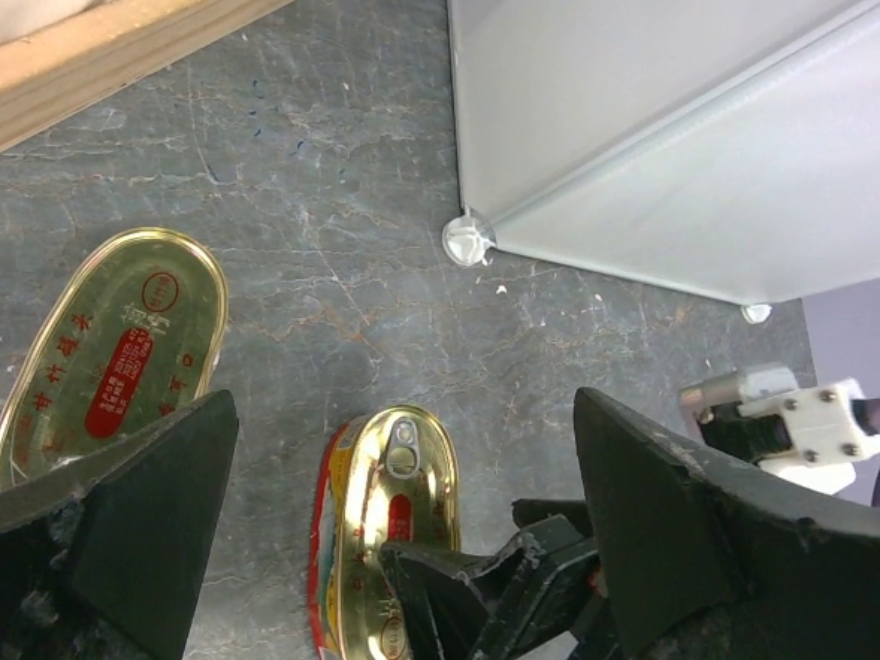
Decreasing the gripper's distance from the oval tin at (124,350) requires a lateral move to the left.
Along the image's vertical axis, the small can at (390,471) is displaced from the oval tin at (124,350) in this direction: down.
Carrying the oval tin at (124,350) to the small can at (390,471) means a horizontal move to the right in the frame.
